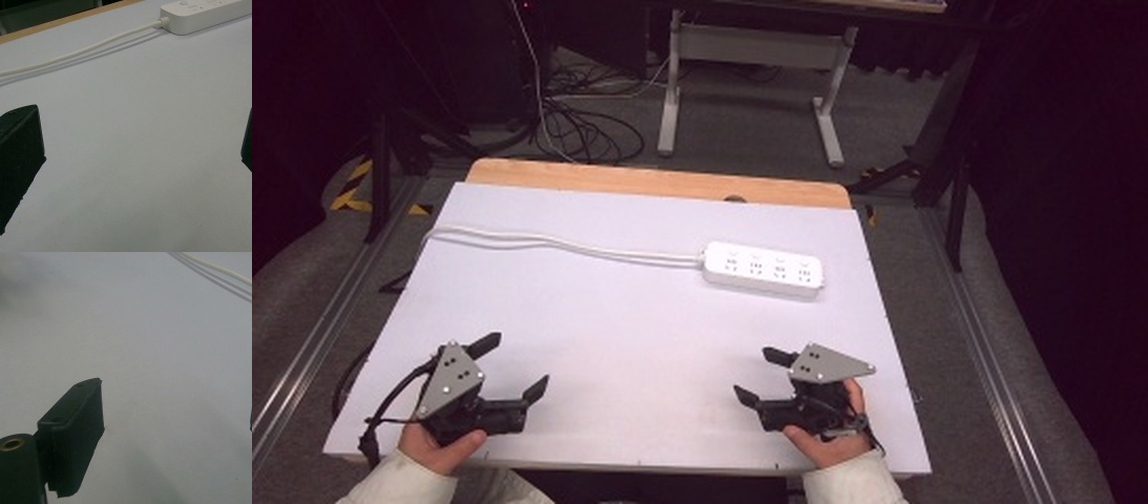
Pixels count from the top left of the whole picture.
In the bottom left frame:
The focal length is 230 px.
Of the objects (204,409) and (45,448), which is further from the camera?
(204,409)

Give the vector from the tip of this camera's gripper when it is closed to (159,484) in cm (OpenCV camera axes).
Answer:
(0.0, 6.1, 3.2)

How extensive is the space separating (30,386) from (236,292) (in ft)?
0.92

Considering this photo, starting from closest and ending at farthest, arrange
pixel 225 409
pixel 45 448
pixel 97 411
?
pixel 45 448 → pixel 97 411 → pixel 225 409

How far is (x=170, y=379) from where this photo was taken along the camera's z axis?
0.661ft

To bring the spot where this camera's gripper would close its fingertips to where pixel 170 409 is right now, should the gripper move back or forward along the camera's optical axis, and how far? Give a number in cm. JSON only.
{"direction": "forward", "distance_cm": 6.9}

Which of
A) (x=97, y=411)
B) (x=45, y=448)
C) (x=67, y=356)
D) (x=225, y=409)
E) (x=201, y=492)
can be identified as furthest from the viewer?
(x=67, y=356)

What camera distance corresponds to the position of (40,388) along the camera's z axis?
0.21 metres

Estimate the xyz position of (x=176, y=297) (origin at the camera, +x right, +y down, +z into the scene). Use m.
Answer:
(0.068, -0.107, 0.296)

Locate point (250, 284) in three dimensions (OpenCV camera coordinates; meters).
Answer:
(0.159, -0.120, 0.274)

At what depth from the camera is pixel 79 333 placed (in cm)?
25.6

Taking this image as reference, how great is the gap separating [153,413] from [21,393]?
4.44 inches

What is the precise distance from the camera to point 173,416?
6.91 inches

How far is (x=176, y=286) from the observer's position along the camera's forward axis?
0.32 m

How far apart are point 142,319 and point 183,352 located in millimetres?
71

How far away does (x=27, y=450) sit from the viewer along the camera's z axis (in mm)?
64

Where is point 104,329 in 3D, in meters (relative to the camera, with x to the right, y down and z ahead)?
(-0.023, -0.054, 0.259)

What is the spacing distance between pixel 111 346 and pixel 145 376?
0.05 m

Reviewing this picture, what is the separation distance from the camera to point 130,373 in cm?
21.0

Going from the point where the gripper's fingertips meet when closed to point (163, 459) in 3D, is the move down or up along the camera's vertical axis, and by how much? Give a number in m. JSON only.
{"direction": "down", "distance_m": 0.049}

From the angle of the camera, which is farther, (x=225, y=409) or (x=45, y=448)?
(x=225, y=409)

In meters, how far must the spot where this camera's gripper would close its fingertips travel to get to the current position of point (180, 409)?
0.07

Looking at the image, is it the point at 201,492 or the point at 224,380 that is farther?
the point at 224,380

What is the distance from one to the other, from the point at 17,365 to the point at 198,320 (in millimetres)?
197

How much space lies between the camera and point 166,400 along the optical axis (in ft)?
0.61

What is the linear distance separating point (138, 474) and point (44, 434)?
0.10 meters

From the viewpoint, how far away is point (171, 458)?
154 mm
